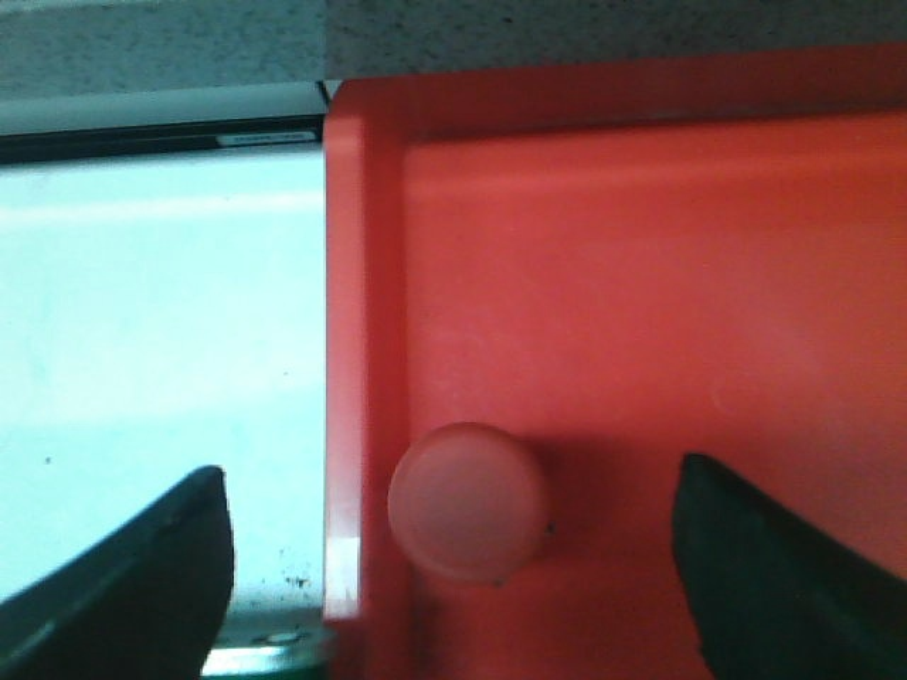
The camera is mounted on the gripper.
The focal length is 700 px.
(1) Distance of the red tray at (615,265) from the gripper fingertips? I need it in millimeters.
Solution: 157
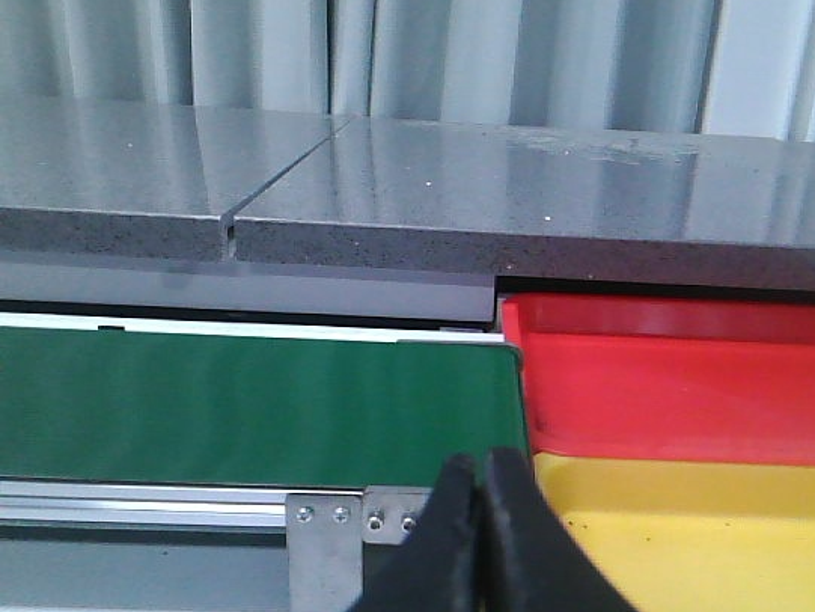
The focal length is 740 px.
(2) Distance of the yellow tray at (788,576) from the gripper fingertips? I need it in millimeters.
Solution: 326
